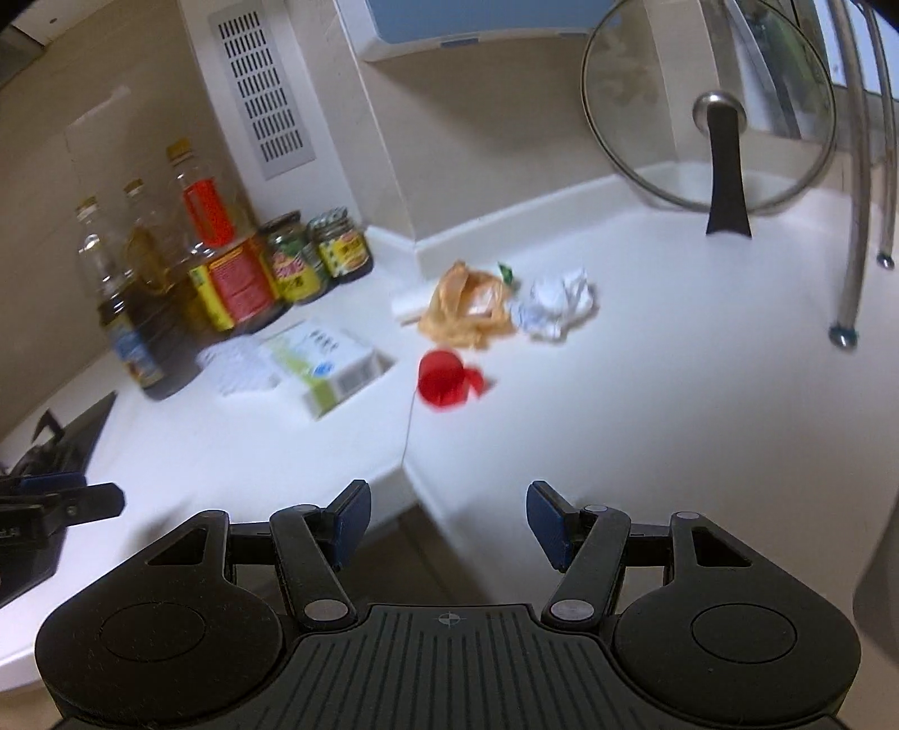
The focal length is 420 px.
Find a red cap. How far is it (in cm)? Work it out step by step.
Position in the image: (444, 381)
Edge pixels: (418, 385), (476, 368)
Size in pixels = √((476 - 418)² + (385 - 368)²) = 60 px
Actual size ≈ 4.1 cm
Depth = focal length · actual size / size in pixels = 420 · 4.1 / 60 = 28.7 cm
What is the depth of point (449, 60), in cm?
34.0
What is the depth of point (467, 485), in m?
0.23
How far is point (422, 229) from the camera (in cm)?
42.2
